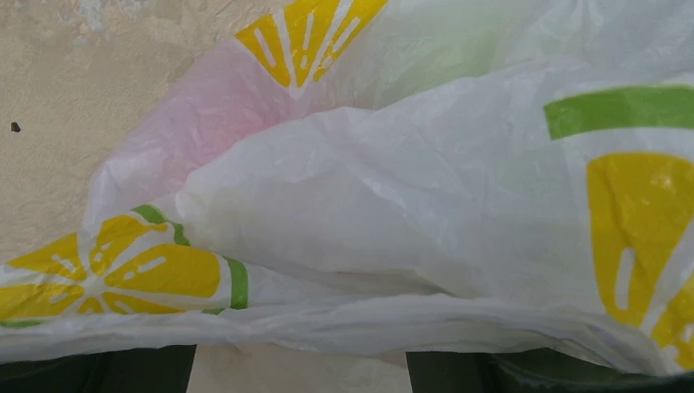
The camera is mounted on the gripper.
Along the viewing direction, how far away is the spot at pixel <482, 318> (cm)? Roughly is fine. Number only. 8
Which is farther out, the spot at pixel <435, 272> or the spot at pixel <551, 6>? spot at pixel <551, 6>
Does the spot at pixel <76, 95> sit beyond the 12cm mark from the camera? Yes or no? yes
Length of the straight line joining the spot at pixel <435, 272> and the spot at pixel <551, 6> (cm)? Roughly is fine. Number only. 12
